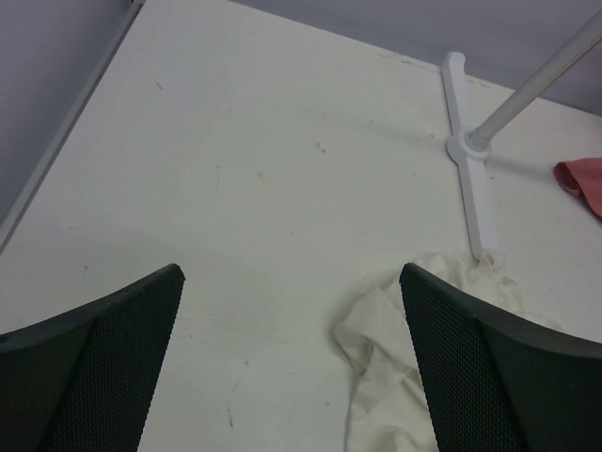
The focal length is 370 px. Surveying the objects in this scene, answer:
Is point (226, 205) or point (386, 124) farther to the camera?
point (386, 124)

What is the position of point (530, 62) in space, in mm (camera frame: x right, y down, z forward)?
(385, -287, 625)

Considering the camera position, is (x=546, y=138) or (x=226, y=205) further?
(x=546, y=138)

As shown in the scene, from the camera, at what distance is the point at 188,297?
38.7 cm

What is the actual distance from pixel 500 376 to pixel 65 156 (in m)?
0.485

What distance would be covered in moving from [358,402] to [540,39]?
623 mm

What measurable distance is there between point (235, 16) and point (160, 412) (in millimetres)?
561

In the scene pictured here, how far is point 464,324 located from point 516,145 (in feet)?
1.969

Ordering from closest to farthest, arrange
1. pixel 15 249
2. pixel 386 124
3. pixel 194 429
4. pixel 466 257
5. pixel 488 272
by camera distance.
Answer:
pixel 194 429, pixel 15 249, pixel 488 272, pixel 466 257, pixel 386 124

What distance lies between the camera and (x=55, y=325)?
0.082m

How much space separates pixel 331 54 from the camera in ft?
1.923

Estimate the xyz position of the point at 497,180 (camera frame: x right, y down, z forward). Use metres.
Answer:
(0.287, -0.073, 0.550)

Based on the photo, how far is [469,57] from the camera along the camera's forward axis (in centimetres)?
63.3

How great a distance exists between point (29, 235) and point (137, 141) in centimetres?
15.7

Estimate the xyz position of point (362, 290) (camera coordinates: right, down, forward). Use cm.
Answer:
(6.5, 7.2, 43.1)

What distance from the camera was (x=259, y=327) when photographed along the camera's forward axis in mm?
389

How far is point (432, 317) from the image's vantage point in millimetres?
115

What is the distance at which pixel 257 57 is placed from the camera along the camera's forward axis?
0.548 metres

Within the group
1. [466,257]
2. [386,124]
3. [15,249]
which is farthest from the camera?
[386,124]

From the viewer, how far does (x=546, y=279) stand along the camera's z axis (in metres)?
0.494

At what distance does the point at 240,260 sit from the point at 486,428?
35.1cm

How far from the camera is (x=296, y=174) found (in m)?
0.478

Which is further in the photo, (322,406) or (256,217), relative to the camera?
(256,217)
